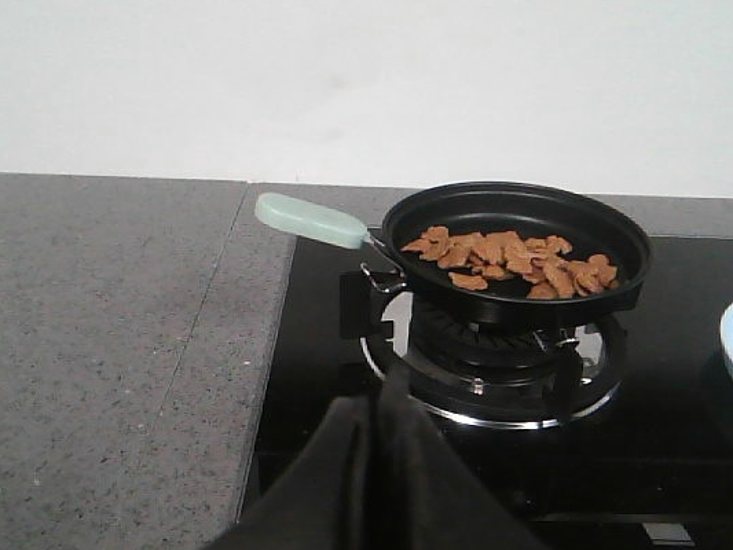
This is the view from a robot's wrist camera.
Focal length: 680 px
Prompt: Does the black frying pan at (519, 250) have to move left or right to be centred horizontally in the picture?
Response: left

Prompt: Going by the image alone, is the black frying pan at (519, 250) on the right or the left of the pale-green handle at (311, 219)?
Response: right

Prompt: Would the fingertips go beyond being level with the pale-green handle at (311, 219) if the gripper moved 12 centimetres the way it points?
Response: No.

